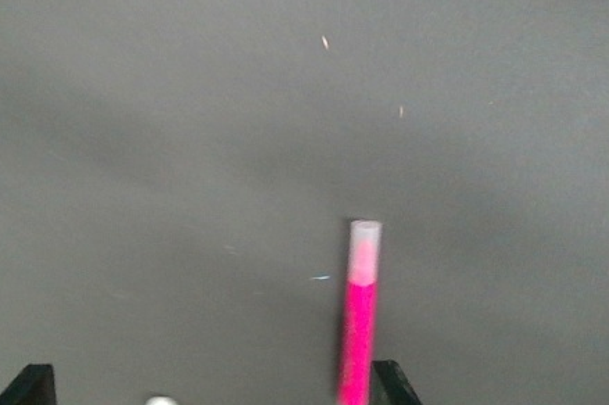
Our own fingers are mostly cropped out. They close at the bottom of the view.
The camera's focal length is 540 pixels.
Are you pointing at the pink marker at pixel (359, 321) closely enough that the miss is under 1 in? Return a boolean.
false
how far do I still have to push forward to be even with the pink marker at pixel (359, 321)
Roughly 0.154 m ahead of the tips.
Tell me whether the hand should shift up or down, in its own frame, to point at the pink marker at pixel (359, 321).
The gripper should go down.
